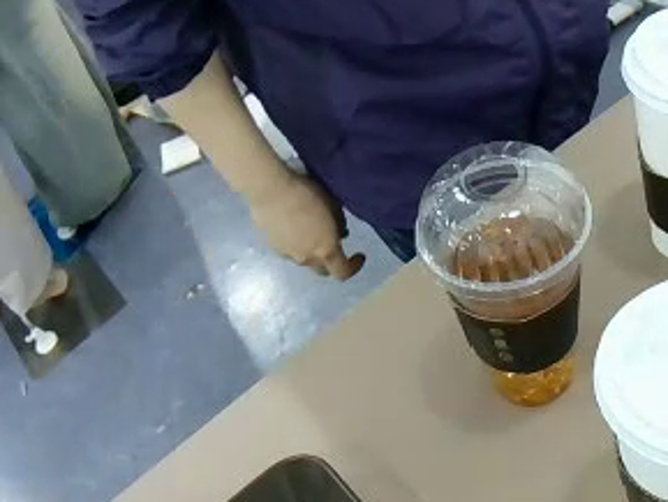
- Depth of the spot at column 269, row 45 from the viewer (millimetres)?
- 662 mm
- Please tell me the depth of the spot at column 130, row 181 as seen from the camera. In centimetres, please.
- 219 cm
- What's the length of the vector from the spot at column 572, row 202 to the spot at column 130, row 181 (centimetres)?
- 191 cm
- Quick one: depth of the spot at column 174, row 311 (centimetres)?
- 186 cm
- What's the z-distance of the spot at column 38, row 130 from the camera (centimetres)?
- 192 cm
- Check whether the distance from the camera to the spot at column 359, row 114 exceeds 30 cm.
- yes
